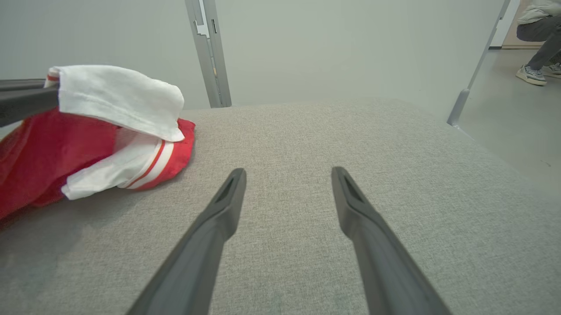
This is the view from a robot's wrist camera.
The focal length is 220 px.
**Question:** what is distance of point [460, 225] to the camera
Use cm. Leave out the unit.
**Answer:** 21

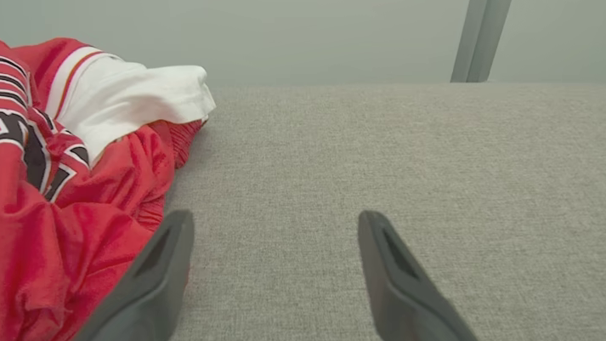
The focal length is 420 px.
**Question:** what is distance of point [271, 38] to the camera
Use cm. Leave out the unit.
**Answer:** 71

